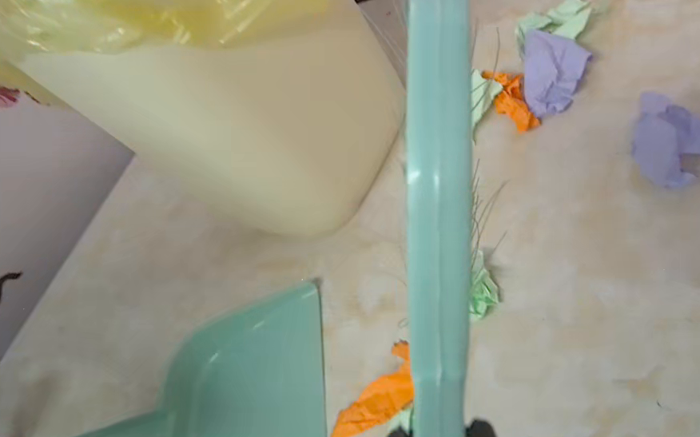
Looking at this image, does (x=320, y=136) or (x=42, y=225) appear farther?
(x=42, y=225)

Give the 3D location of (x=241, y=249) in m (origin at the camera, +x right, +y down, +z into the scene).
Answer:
(-0.100, 0.024, 0.554)

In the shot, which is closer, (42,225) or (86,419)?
(86,419)

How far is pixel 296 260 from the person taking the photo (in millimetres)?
500

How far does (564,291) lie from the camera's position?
1.098 feet

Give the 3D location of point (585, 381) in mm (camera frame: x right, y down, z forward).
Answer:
(135, 86, 301)

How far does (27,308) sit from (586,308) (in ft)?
2.371

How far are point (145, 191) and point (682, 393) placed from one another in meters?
0.635

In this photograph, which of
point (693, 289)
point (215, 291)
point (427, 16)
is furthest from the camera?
point (215, 291)

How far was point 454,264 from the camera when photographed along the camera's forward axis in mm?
74

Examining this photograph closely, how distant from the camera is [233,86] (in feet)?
1.224

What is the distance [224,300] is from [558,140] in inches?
12.89

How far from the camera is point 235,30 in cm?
34.7

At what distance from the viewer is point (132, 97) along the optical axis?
1.195 ft

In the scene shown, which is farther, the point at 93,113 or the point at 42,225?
the point at 42,225

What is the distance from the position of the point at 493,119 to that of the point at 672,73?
5.75 inches

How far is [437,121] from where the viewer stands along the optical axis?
0.233 ft

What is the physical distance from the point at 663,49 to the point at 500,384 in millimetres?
269

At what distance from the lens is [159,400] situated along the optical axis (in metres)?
0.455

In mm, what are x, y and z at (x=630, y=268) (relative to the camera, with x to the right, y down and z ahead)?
(174, 29, 314)

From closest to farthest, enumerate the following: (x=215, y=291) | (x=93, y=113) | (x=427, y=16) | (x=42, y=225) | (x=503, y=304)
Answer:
(x=427, y=16) < (x=503, y=304) < (x=93, y=113) < (x=215, y=291) < (x=42, y=225)

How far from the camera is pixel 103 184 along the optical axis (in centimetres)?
85.1

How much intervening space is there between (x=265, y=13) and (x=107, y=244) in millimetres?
448
